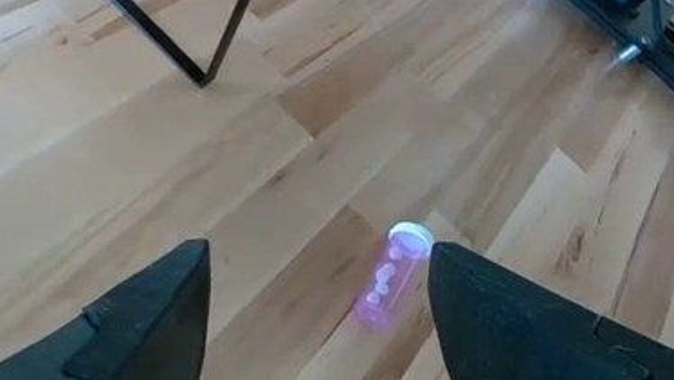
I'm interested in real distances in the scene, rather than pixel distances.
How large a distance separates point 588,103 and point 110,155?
1.376 feet

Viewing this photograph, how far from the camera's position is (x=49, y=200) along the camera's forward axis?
0.934ft

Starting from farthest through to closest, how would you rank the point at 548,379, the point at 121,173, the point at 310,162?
1. the point at 310,162
2. the point at 121,173
3. the point at 548,379

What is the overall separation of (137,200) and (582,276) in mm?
309

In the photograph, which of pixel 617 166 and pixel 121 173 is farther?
pixel 617 166

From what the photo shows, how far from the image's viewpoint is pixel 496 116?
1.562 feet

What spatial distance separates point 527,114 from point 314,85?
0.193 metres

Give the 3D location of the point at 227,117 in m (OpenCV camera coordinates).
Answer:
(-0.069, -0.045, 0.360)

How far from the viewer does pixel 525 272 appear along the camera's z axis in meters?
0.407

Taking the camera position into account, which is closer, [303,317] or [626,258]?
[303,317]

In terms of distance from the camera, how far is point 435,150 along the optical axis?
0.426 metres

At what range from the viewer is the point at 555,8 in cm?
60.2

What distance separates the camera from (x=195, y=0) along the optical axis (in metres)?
0.395

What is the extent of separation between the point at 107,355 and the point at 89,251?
0.242 meters

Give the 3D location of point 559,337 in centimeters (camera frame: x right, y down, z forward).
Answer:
(2.6, 1.7, 7.3)

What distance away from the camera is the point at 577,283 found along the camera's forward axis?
0.423 m

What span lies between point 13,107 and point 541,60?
0.441m

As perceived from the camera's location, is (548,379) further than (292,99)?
No

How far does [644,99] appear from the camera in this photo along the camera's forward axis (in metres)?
0.586

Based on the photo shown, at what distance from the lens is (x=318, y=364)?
0.310 metres

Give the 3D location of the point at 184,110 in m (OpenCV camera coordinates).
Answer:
(-0.093, -0.048, 0.348)

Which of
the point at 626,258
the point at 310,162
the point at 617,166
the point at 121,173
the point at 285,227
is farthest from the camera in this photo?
the point at 617,166
